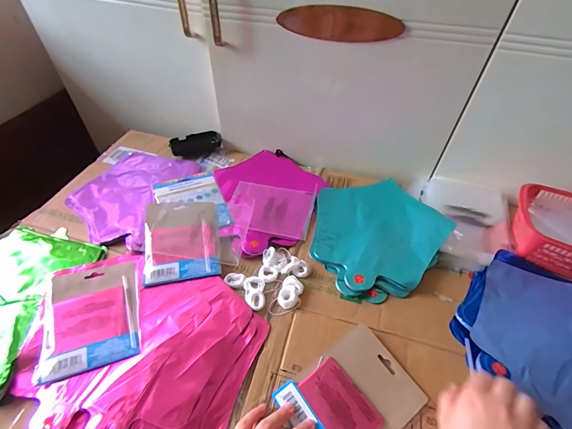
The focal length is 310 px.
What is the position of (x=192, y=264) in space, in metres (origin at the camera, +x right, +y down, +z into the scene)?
(-0.146, 0.078, 0.485)

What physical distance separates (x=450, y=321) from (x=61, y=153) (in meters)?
0.999

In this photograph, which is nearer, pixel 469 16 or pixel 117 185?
pixel 117 185

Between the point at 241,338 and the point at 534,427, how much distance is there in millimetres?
320

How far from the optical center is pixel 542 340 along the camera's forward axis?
43.0 cm

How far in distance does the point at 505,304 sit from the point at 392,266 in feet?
0.542

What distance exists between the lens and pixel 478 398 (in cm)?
32.2

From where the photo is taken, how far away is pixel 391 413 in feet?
1.247

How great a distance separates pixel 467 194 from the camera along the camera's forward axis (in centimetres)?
63.4

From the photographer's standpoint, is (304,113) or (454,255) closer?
(454,255)

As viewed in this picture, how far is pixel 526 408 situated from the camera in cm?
31.8

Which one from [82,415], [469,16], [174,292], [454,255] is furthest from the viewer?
[469,16]

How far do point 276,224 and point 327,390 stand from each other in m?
0.268

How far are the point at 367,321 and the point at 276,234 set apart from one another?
199 millimetres

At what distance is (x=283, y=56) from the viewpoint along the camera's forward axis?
1.900 ft

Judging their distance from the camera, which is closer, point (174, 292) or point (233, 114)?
point (174, 292)

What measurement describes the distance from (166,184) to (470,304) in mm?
556

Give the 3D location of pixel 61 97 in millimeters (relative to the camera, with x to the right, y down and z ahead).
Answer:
(-671, -350, 913)

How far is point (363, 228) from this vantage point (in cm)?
55.5

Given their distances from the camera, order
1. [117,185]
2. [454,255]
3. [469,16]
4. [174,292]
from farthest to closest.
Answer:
[469,16], [117,185], [454,255], [174,292]

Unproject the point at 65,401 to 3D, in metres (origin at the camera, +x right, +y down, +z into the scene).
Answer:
(-0.259, 0.219, 0.365)

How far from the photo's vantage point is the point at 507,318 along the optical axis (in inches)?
17.76

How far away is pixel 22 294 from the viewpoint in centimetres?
46.1
